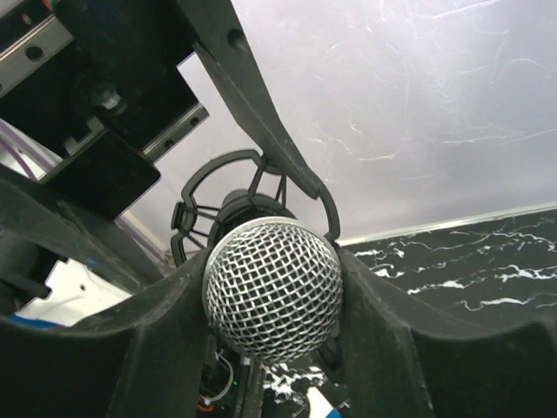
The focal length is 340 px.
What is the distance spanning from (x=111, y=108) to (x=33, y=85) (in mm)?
34

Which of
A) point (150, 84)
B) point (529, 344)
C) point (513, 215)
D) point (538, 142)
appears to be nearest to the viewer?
point (529, 344)

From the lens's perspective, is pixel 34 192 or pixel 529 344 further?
pixel 34 192

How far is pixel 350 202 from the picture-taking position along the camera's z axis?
65.0 cm

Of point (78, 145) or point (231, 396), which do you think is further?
point (231, 396)

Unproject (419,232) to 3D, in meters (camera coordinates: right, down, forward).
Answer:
(0.249, 0.036, 0.604)

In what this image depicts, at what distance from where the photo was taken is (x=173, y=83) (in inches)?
7.06

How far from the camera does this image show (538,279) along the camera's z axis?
0.470m

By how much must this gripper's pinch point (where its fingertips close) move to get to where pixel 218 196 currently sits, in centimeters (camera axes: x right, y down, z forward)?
(-11.9, -5.2, 54.0)

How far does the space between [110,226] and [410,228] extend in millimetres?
548

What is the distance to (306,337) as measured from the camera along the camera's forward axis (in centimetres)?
10.5

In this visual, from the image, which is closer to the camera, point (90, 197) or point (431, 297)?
point (90, 197)

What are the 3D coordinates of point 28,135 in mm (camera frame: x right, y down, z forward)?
(-112, -34, 151)

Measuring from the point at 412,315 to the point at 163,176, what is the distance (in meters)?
0.657

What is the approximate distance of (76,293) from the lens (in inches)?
15.08

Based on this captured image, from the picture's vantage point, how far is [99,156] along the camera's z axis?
0.167 meters

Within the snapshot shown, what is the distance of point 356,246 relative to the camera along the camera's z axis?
0.644 m

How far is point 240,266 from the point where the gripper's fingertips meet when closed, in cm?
4.0

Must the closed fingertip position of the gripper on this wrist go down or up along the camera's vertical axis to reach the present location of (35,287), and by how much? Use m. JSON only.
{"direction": "down", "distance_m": 0.056}

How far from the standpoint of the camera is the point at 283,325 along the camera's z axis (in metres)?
0.103

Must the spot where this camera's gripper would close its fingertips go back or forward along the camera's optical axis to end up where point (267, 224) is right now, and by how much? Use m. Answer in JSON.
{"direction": "back", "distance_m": 0.028}

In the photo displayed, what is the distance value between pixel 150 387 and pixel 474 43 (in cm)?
51.6

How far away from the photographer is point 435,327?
0.067 metres

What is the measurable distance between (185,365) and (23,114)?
0.439ft

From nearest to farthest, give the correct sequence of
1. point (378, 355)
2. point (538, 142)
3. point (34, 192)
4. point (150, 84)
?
1. point (378, 355)
2. point (34, 192)
3. point (150, 84)
4. point (538, 142)

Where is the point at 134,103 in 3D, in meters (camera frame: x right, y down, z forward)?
(-0.074, -0.056, 0.174)

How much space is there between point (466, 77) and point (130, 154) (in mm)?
461
